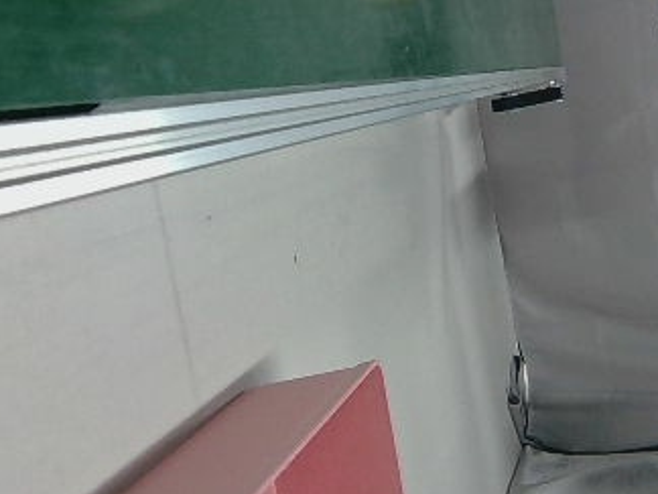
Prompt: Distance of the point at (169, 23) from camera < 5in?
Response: no

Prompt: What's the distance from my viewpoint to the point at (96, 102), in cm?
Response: ~22.0cm

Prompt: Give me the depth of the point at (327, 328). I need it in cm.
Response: ~90.0cm

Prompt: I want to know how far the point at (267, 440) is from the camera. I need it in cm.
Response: ~59.1cm

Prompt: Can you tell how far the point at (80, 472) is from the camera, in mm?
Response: ~542mm

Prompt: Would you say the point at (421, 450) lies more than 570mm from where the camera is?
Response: yes

